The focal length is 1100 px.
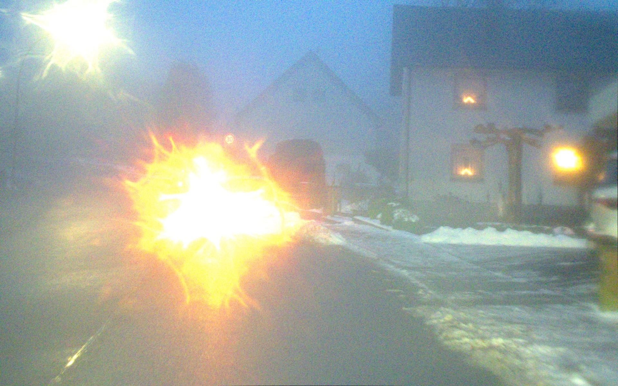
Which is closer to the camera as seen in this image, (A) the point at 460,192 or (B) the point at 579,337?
(B) the point at 579,337

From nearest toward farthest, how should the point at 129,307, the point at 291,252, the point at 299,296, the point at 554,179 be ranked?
the point at 129,307 < the point at 299,296 < the point at 291,252 < the point at 554,179

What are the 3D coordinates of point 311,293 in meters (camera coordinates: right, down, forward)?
(0.06, 1.30, 13.79)

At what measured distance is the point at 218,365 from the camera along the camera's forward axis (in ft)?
29.0

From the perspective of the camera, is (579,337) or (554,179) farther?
(554,179)

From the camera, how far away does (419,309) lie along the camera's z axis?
12315 mm

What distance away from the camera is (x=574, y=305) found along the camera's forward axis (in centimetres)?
1277

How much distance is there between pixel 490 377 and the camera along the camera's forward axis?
8351mm

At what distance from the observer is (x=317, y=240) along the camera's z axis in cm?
2301

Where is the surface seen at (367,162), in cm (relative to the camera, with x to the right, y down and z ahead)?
(372, -162, 6756)

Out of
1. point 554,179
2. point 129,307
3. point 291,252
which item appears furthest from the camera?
point 554,179

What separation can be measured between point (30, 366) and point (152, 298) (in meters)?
4.70

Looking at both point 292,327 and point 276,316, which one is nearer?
point 292,327

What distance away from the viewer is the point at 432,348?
383 inches

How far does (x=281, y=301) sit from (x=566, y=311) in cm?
328

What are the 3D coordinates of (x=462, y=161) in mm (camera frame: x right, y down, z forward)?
(5904, -1052, 41937)

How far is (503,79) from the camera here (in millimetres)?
41924

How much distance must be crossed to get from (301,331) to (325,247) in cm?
1169

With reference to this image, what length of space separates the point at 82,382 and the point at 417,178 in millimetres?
34648

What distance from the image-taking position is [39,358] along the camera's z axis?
358 inches

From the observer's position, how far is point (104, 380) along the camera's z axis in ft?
26.8

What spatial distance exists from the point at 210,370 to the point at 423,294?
5.77 meters

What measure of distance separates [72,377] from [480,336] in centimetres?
390
